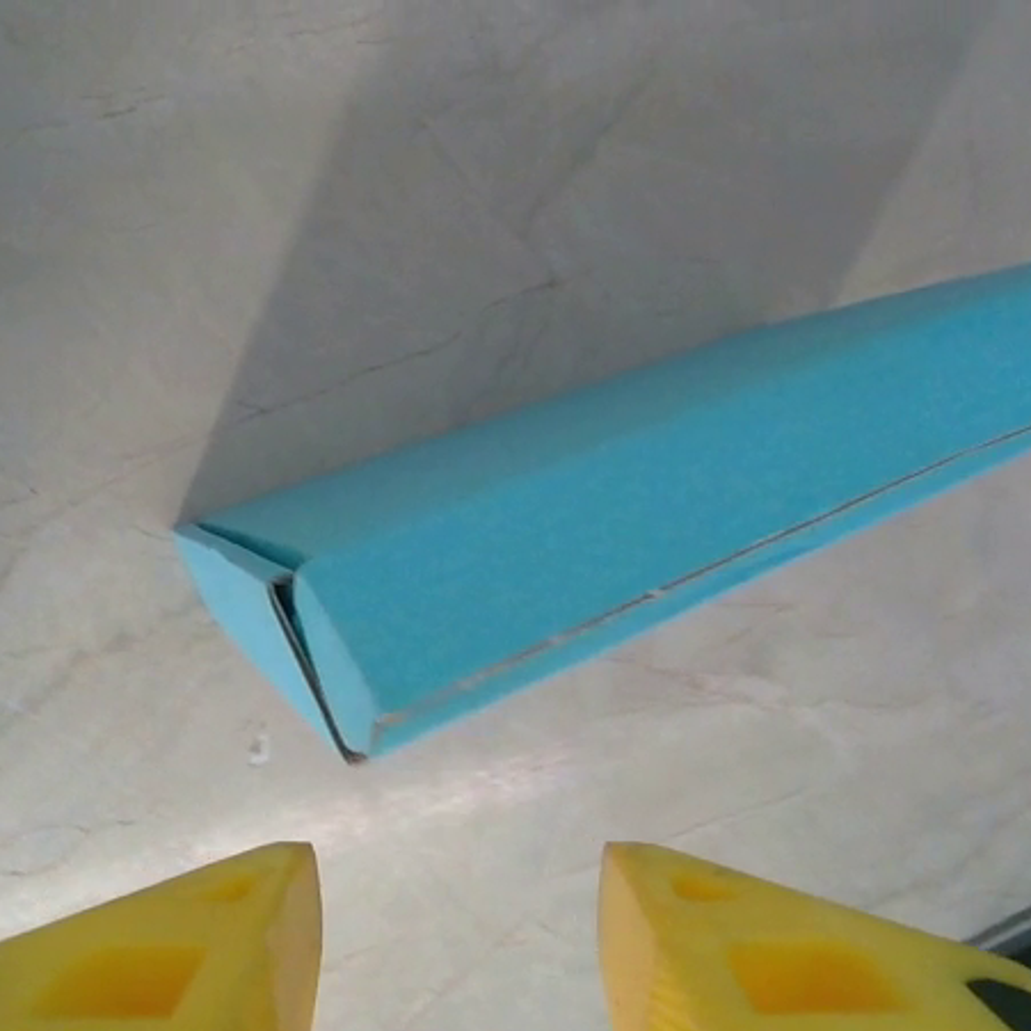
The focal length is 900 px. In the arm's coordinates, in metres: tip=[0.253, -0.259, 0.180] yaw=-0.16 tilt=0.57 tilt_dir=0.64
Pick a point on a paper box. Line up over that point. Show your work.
Paper box: at (696, 526)
Going straight down, the gripper lands at: (209, 654)
Offset right in the image ~ 0.047 m
Offset up in the image ~ 0.037 m
Image right, in the arm's axes = (cos(yaw), sin(yaw)) = (cos(-0.16), sin(-0.16)) = (0.987, -0.159)
Image up, in the arm's axes = (-sin(yaw), cos(yaw)) = (0.159, 0.987)
Move = offset right * image right + offset up * image up = 0.047 * (0.987, -0.159) + 0.037 * (0.159, 0.987) = (0.052, 0.029) m
New position = tip + move = (0.253, -0.259) + (0.052, 0.029) = (0.305, -0.230) m
Length of the move = sqrt(0.052**2 + 0.029**2) = 0.060 m
Lined up before the move (within 0.02 m)? 0.060 >= 0.02, so no
